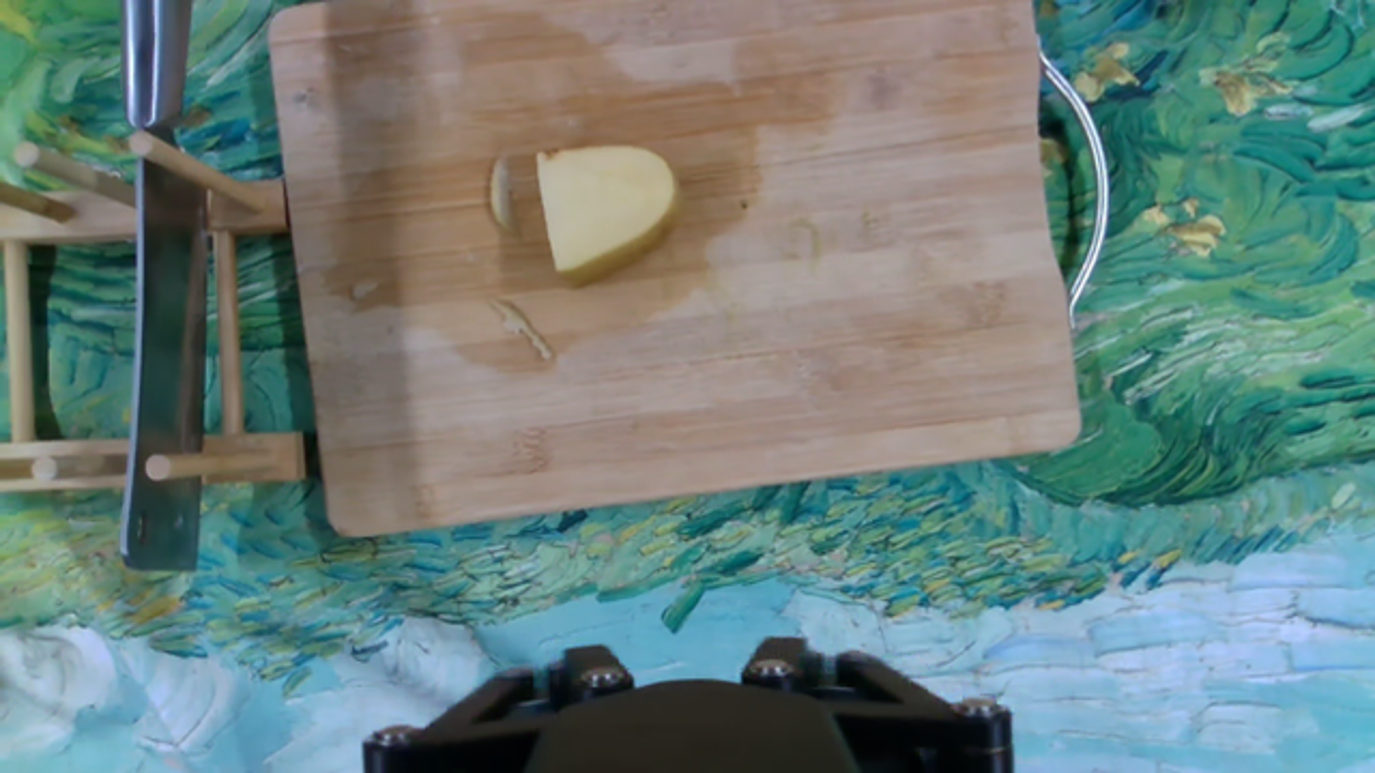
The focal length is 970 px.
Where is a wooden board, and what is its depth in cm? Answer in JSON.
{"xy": [828, 342], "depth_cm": 42.6}
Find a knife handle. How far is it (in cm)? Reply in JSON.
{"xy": [160, 89], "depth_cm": 35.3}
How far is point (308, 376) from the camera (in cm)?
43.9
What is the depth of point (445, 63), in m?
0.427
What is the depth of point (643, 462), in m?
0.428
